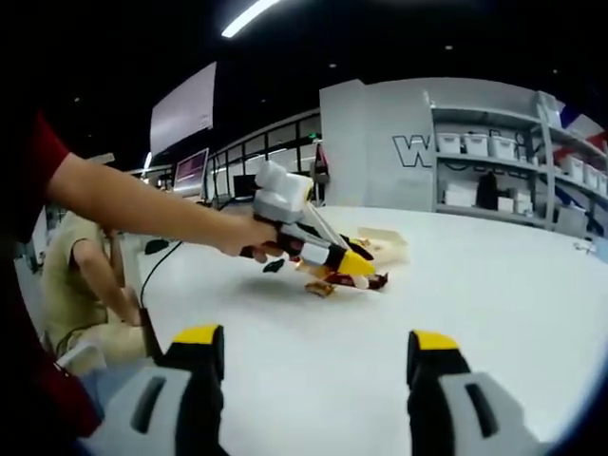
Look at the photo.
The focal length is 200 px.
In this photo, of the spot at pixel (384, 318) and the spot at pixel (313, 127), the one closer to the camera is the spot at pixel (384, 318).
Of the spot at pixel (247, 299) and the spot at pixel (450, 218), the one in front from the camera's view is the spot at pixel (247, 299).
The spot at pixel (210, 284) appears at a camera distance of 30.3 cm.
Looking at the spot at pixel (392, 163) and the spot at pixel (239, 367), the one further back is the spot at pixel (392, 163).
